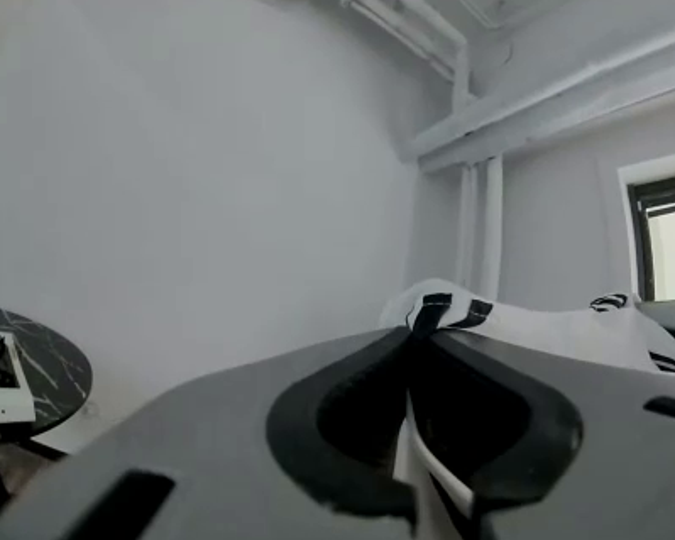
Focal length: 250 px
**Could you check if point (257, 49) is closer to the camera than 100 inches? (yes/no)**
yes

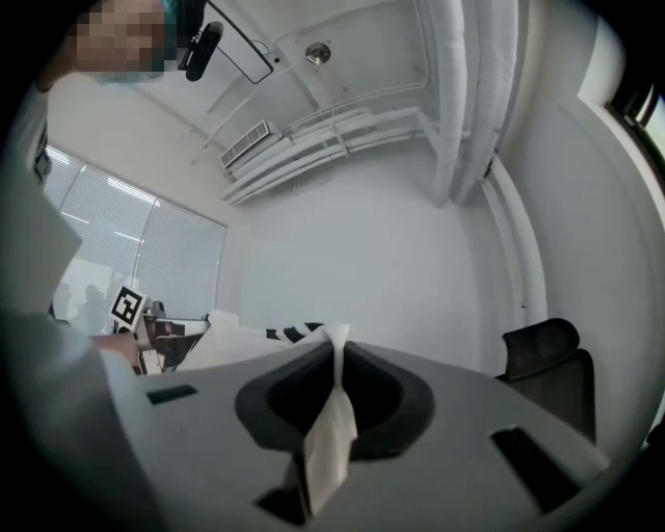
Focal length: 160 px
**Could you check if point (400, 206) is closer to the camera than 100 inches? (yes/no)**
yes

